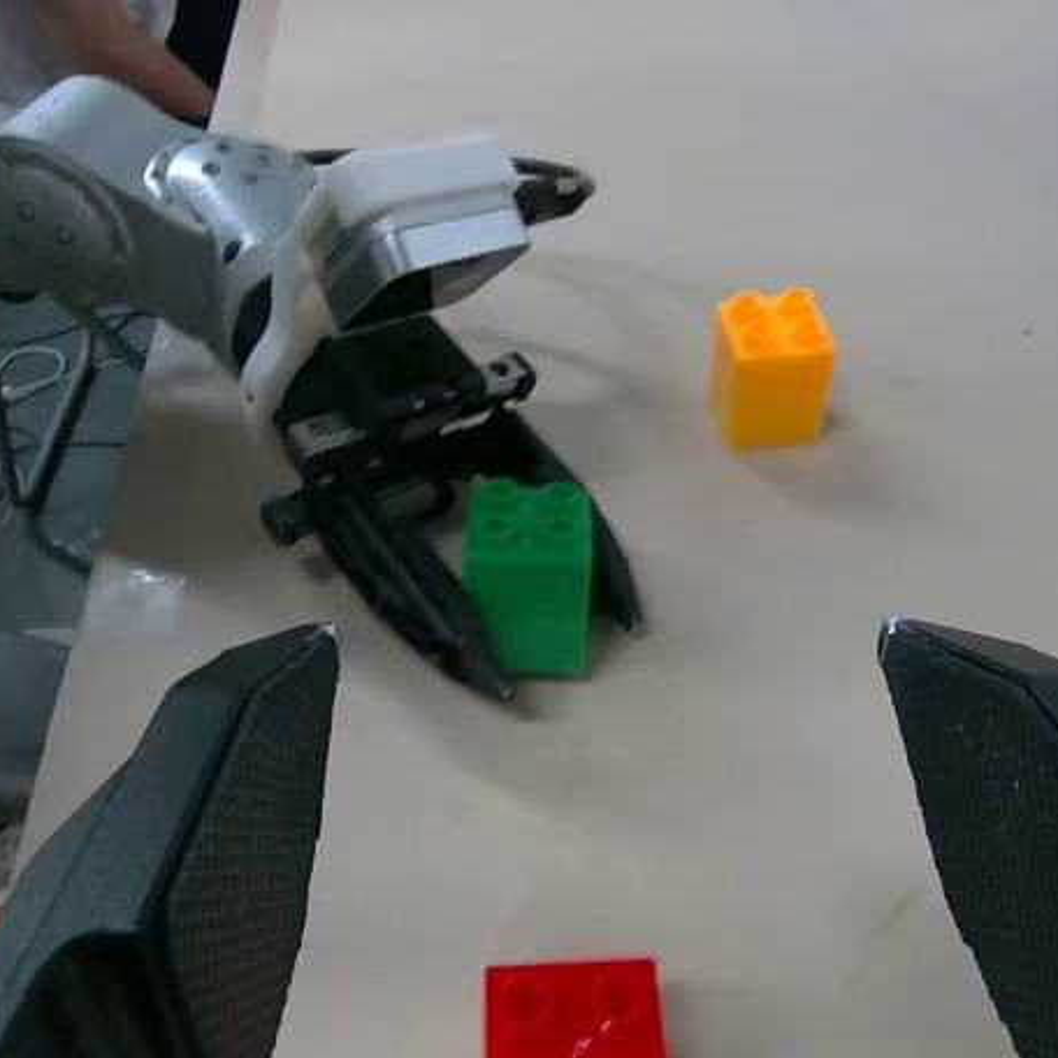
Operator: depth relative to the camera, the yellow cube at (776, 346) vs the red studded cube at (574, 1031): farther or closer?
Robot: Farther.
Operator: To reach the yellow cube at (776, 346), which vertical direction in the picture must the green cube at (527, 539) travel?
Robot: Up.
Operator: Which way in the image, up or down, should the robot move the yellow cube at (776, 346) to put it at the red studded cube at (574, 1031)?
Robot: Down.
